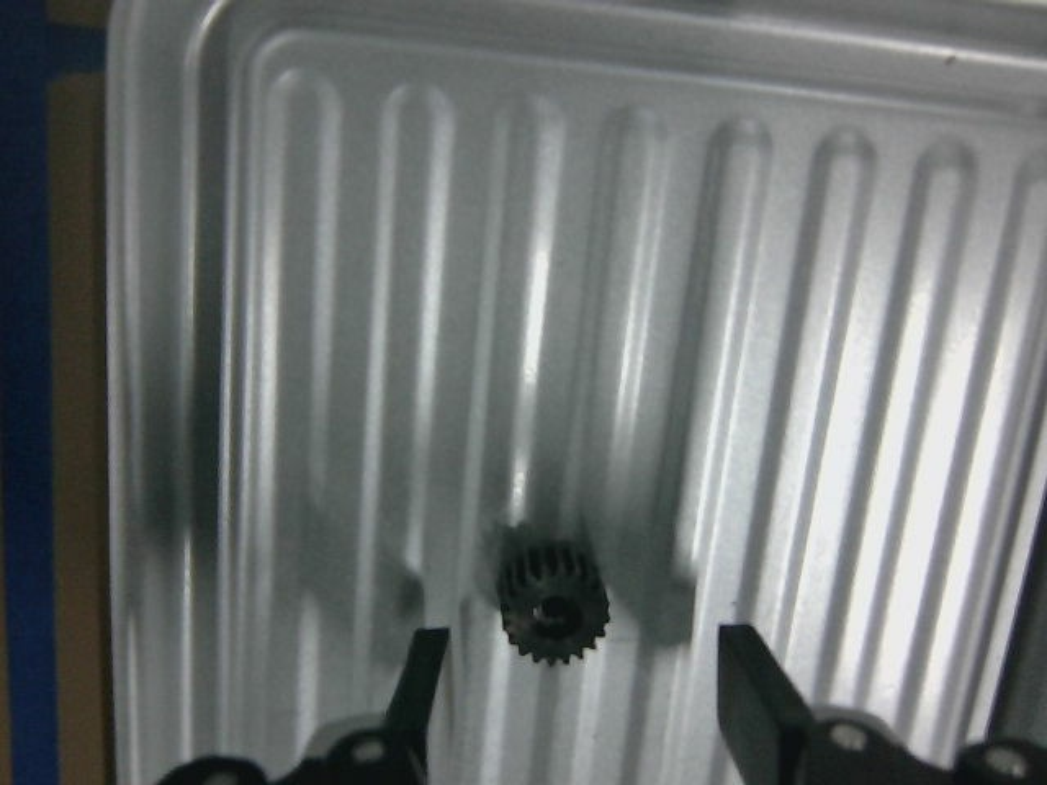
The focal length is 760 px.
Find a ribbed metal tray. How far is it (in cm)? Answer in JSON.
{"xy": [678, 285], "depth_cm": 14.9}
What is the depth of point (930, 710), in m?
0.172
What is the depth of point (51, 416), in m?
0.148
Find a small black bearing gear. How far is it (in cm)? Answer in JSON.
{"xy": [550, 587], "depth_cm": 14.8}
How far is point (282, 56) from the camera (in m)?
0.136
